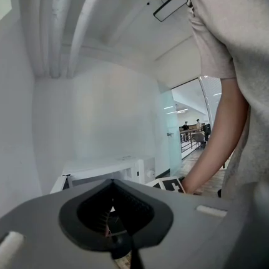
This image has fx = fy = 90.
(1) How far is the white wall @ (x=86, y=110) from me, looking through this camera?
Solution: About 107 centimetres.
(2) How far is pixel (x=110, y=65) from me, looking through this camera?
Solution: About 134 centimetres.
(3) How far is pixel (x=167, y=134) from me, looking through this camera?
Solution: About 216 centimetres.
